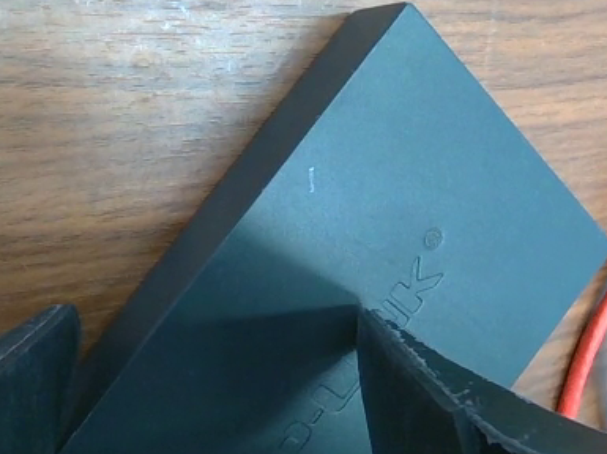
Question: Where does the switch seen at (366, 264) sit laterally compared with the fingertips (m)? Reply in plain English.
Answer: Seen from the wrist camera, the switch seen at (366, 264) is offset from the fingertips by 0.036 m to the right.

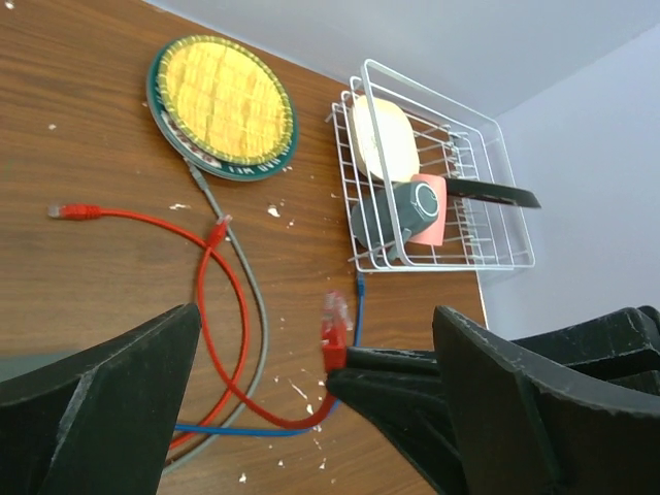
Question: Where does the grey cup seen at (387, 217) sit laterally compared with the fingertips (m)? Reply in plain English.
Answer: Seen from the wrist camera, the grey cup seen at (387, 217) is offset from the fingertips by 0.080 m to the right.

